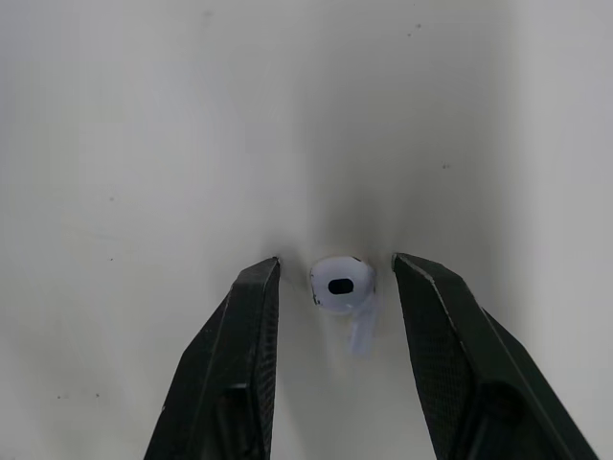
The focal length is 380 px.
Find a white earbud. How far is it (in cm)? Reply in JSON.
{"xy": [341, 280], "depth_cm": 9.9}
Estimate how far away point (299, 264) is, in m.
0.10
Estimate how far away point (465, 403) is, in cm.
6.1
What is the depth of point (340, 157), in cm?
9.4
